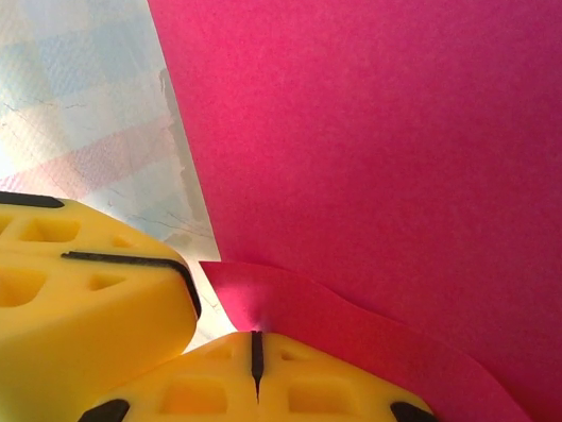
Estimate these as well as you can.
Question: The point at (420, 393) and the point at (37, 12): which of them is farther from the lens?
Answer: point at (37, 12)

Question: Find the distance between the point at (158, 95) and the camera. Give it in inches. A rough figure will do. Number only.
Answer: 3

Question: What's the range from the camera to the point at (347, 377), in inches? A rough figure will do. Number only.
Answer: 3

